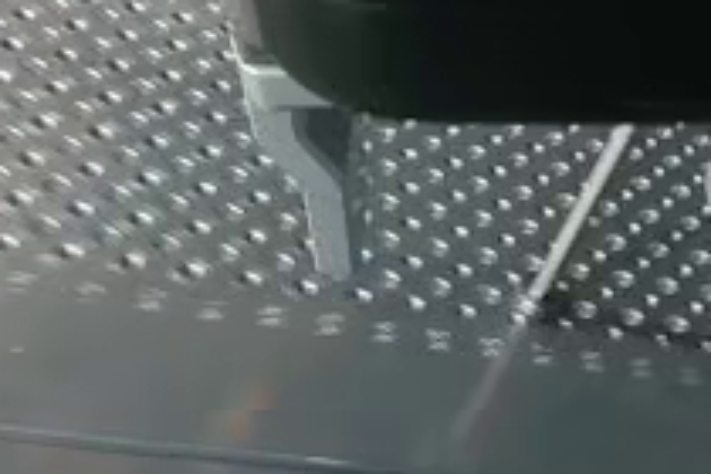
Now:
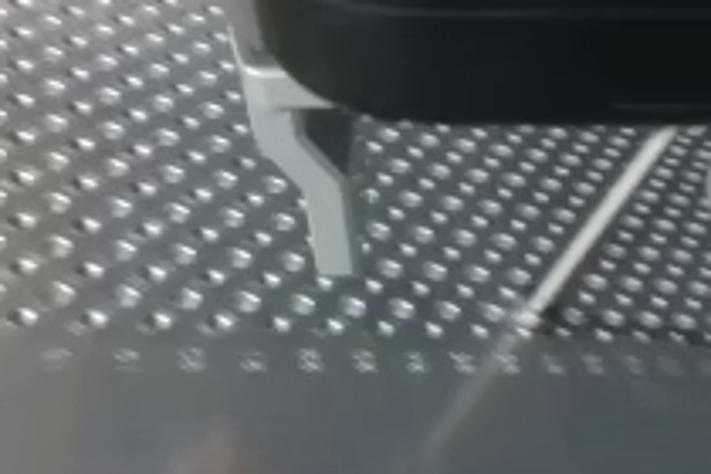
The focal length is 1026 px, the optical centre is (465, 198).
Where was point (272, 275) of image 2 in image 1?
[259, 233]
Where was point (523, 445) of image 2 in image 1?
[478, 428]
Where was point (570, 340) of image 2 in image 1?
[571, 333]
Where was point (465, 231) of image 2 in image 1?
[482, 212]
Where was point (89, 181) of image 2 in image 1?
[108, 131]
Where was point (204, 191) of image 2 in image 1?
[218, 149]
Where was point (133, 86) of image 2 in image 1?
[182, 51]
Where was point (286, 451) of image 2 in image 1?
[215, 396]
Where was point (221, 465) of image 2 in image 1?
[144, 399]
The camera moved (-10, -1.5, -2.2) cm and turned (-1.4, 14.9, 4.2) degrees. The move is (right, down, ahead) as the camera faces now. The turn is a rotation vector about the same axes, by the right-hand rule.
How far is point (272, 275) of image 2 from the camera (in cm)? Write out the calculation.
Same point in image 1: (259, 233)
Lens distortion: small
With the camera's turn undone = (259, 233) rotated by (1.4, -14.9, -4.2) degrees = (-38, 237)
Parallax in x = -38 - 272 = -310 px
Pixels from centre = -38 - 465 = -503 px
Depth = (focal length × move right - pixels from centre × move ahead) / parallax = (1026 × (-10) - (-503) × (-2.2)) / (-310) = (-10260 - 1106.6) / (-310) = -11366.6 / (-310) = 36.7 cm
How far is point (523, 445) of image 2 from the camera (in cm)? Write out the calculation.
Same point in image 1: (478, 428)
Lens distortion: small
With the camera's turn undone = (478, 428) rotated by (1.4, -14.9, -4.2) degrees = (223, 416)
Parallax in x = 223 - 523 = -300 px
Pixels from centre = 223 - 465 = -242 px
Depth = (focal length × move right - pixels from centre × move ahead) / parallax = (1026 × (-10) - (-242) × (-2.2)) / (-300) = (-10260 - 532.4) / (-300) = -10792.4 / (-300) = 36.0 cm
